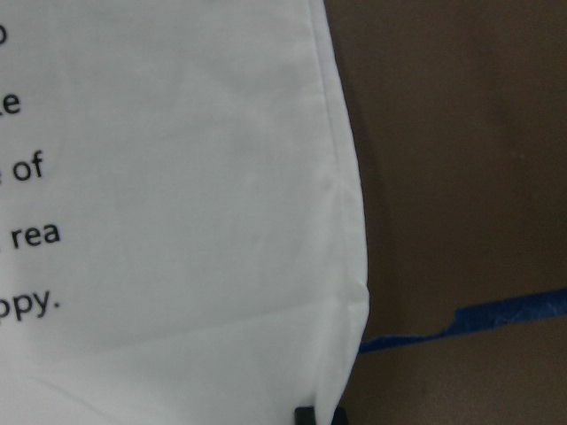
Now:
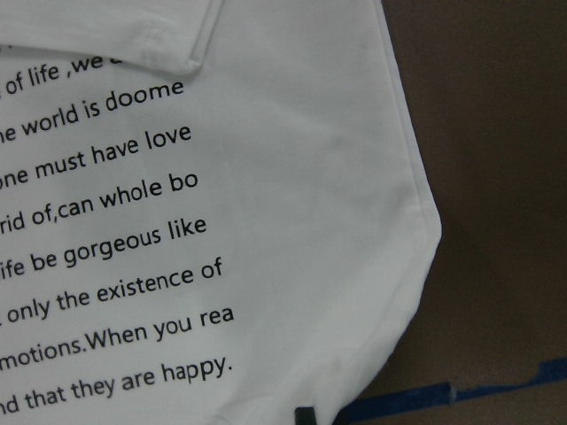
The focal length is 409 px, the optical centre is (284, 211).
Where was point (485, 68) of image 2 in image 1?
out of view
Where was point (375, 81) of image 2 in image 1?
out of view
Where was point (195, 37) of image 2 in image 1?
out of view
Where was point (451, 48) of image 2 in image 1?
out of view
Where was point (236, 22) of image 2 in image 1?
out of view
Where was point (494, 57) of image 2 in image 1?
out of view
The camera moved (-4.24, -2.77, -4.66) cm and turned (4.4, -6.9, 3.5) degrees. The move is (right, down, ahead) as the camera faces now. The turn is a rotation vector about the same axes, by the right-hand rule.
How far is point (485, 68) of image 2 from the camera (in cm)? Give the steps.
Same point in image 1: out of view, so can't triangulate
Depth by eye ≈ 18.6 cm
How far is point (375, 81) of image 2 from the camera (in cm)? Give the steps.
Same point in image 1: out of view, so can't triangulate
Depth by eye ≈ 18.8 cm
